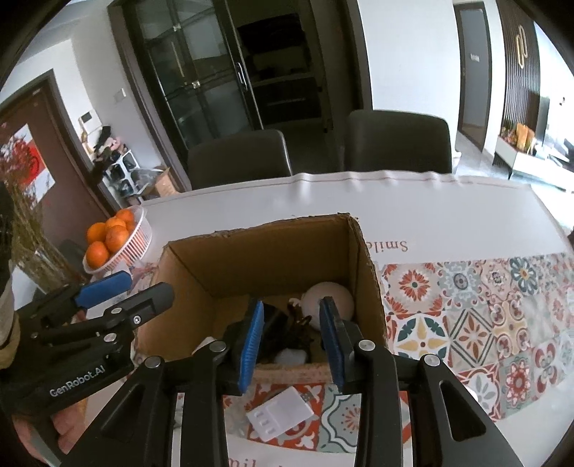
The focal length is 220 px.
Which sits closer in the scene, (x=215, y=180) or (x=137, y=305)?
(x=137, y=305)

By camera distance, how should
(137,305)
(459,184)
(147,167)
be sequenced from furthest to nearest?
(147,167) → (459,184) → (137,305)

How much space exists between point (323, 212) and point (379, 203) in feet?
0.414

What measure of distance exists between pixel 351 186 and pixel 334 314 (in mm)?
463

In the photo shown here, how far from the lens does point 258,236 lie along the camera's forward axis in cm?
24.3

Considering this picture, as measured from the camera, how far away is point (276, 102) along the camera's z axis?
8.642 ft

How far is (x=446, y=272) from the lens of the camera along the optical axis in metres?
0.306

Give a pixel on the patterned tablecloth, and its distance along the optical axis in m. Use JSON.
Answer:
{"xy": [466, 316], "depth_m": 0.248}

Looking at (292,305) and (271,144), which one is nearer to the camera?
(292,305)

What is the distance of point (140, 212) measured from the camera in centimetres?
52.3

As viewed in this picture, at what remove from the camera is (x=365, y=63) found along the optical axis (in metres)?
0.834

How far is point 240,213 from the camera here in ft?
1.698

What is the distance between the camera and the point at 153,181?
145.0 centimetres

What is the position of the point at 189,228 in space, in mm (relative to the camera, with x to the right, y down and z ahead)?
(-260, -49, 527)

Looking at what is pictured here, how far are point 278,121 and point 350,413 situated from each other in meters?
3.341

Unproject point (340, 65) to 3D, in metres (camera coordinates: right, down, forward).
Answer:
(0.319, -1.144, 1.017)

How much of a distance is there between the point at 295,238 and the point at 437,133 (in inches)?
26.17

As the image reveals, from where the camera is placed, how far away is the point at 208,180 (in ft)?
2.213
